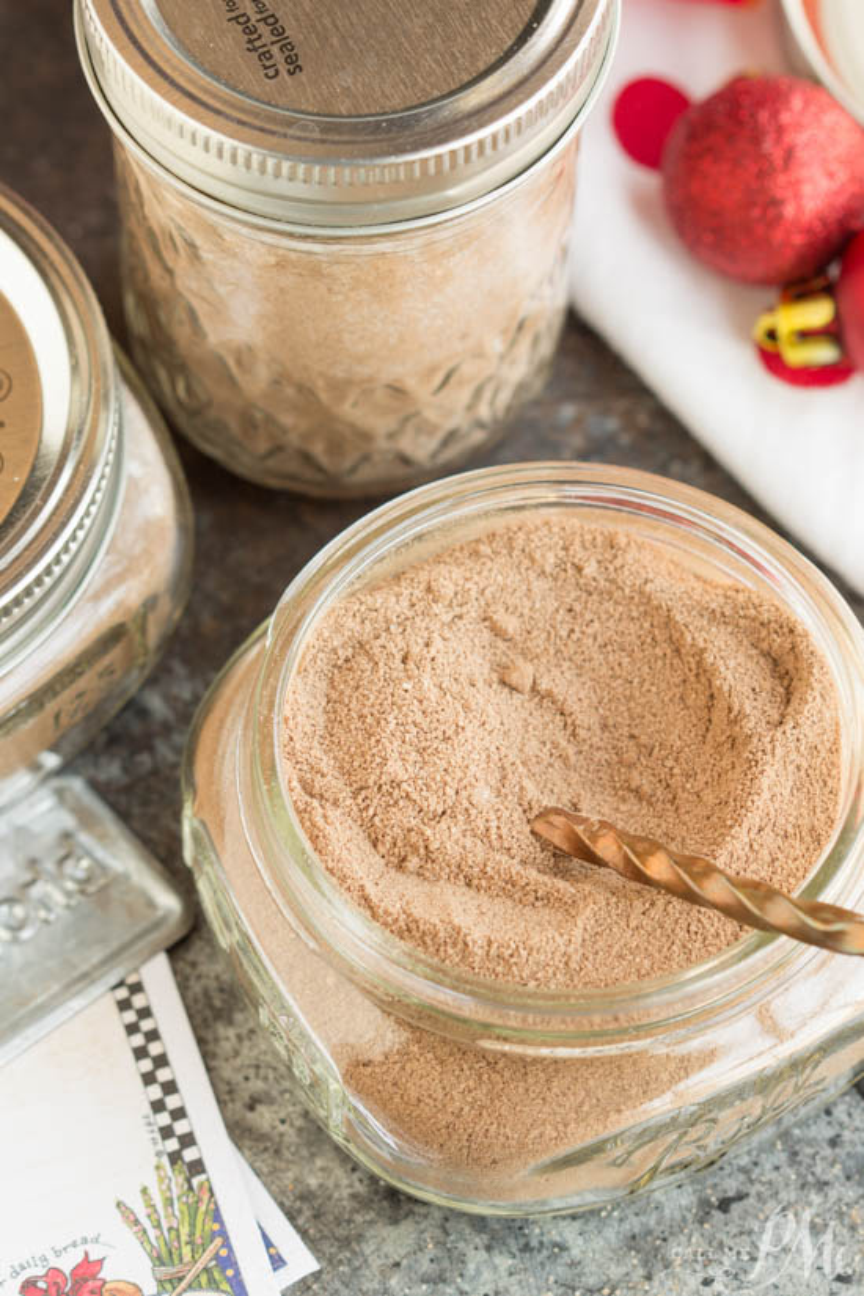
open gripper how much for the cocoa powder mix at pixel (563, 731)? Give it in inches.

2.9in

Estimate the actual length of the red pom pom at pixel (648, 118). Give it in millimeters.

15mm

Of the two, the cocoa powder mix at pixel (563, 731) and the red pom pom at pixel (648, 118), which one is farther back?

the red pom pom

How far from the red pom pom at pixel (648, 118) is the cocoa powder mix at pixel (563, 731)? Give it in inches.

5.3in

